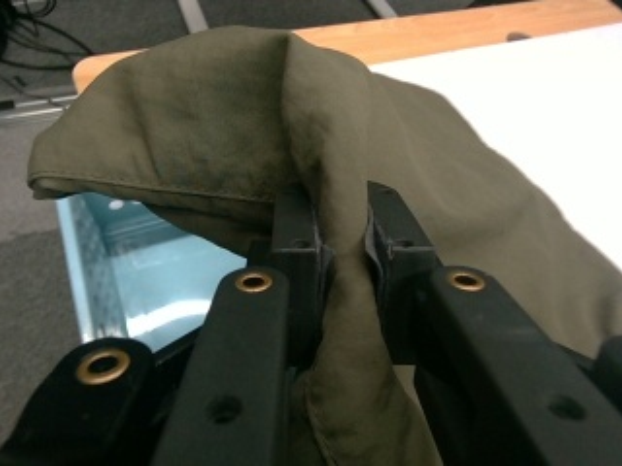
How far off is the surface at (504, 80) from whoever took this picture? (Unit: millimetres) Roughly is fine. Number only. 501
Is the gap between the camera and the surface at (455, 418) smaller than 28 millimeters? No
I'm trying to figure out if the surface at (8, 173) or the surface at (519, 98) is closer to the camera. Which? surface at (519, 98)
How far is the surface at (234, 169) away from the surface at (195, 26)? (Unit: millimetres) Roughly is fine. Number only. 1549
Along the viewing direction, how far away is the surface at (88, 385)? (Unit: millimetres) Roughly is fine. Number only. 57
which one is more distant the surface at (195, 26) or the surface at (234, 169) surface at (195, 26)
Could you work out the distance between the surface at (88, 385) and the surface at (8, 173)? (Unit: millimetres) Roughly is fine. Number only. 1210
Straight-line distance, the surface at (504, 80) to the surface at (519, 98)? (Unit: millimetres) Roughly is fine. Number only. 30
